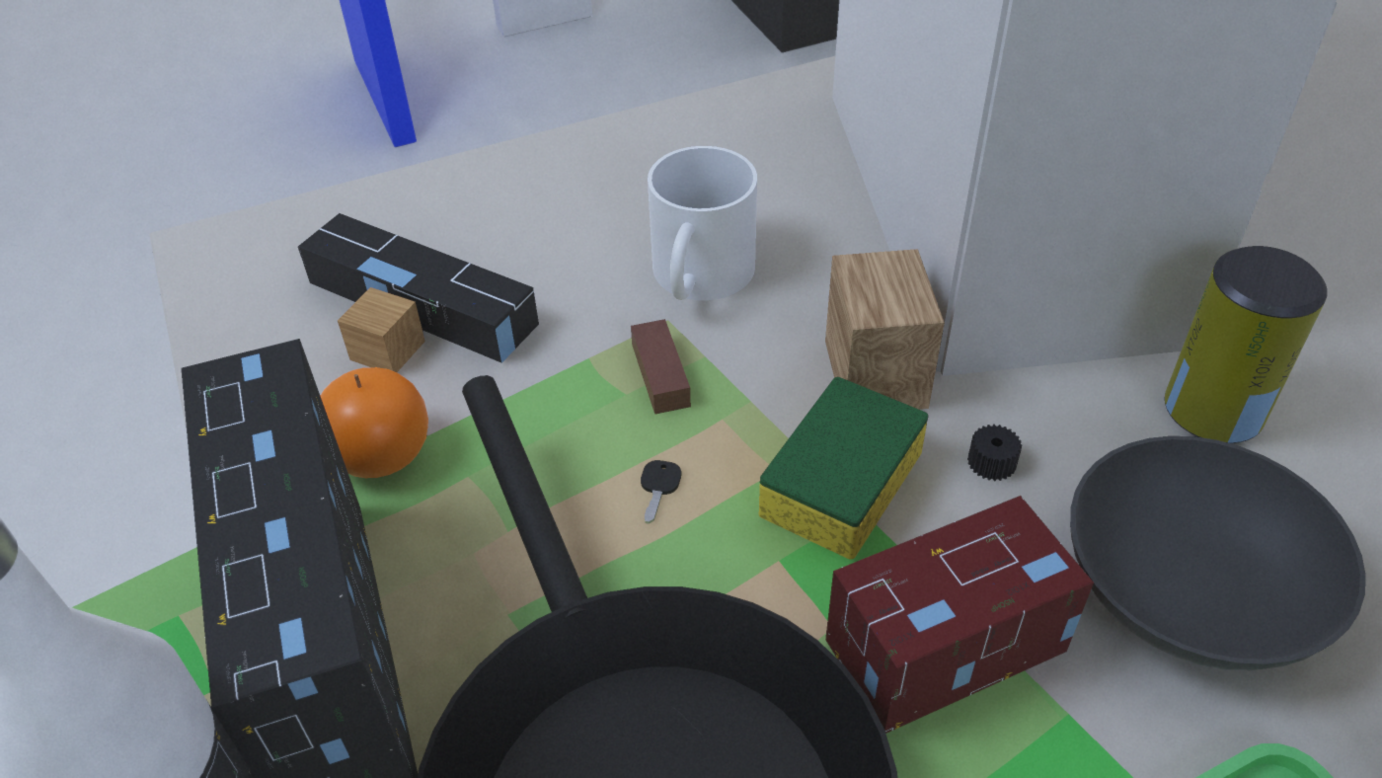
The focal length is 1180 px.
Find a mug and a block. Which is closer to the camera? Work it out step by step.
Mug: at (703, 232), depth ≈ 85.3 cm
Block: at (884, 324), depth ≈ 75.6 cm
Compare the depths: 75.6 < 85.3
Closer to the camera: block
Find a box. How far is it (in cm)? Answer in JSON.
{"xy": [287, 577], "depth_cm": 54.3}
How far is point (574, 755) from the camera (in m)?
0.64
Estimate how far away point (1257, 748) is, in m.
0.62
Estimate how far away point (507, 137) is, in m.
2.55
